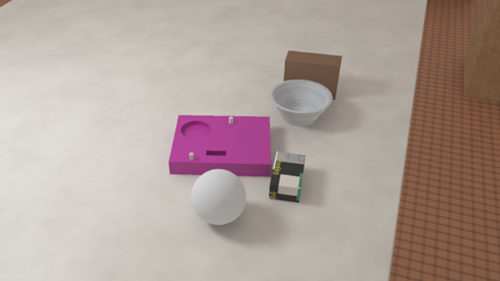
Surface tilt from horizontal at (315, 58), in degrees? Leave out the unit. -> 0
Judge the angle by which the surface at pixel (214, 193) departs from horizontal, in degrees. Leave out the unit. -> 39
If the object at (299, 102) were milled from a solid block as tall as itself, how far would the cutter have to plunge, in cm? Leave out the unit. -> 3
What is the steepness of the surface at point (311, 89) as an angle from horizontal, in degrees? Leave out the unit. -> 61
